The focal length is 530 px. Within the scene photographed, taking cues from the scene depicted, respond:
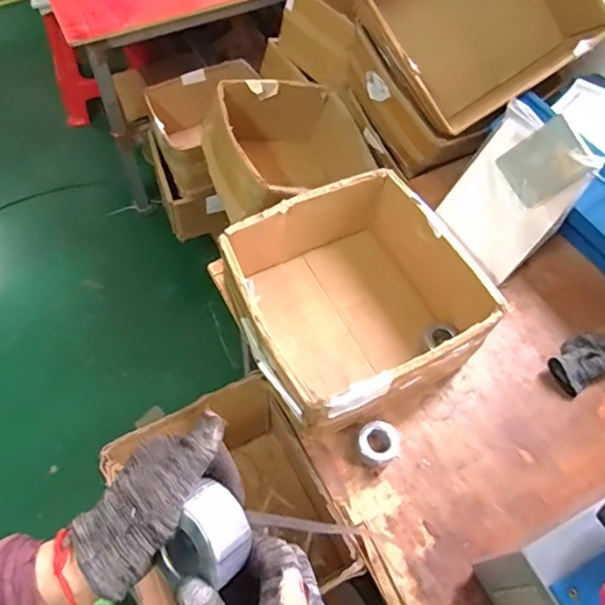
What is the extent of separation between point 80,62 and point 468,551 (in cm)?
197.4

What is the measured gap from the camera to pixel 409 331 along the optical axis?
92.0 centimetres

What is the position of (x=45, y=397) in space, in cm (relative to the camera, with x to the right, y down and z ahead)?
(-73.7, 27.1, 150.6)

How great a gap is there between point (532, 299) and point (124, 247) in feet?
4.238

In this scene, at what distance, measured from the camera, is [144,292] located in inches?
66.09

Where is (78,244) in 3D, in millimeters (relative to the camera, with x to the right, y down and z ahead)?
(-775, -200, 1789)

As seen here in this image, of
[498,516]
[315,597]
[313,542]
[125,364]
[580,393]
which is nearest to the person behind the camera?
[315,597]

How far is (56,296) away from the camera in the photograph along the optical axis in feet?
5.515

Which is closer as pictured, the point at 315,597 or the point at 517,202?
the point at 315,597

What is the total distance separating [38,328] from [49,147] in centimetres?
84.4

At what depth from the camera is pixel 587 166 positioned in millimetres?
845

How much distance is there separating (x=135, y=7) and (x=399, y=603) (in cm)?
144.9

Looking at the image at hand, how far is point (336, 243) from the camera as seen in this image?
0.991 metres

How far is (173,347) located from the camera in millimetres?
1574

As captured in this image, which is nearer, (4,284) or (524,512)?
(524,512)

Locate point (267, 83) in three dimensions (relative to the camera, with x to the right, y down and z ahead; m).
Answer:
(-0.082, -0.505, 1.195)

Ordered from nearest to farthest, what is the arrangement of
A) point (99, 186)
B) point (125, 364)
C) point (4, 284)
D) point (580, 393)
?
point (580, 393) → point (125, 364) → point (4, 284) → point (99, 186)

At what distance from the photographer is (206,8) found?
4.314 feet

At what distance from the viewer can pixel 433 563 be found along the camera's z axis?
780mm

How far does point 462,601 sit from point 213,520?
0.561 m

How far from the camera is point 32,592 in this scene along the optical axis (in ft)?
1.025

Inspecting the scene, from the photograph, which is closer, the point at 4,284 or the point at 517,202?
the point at 517,202

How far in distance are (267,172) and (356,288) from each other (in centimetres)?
56.7
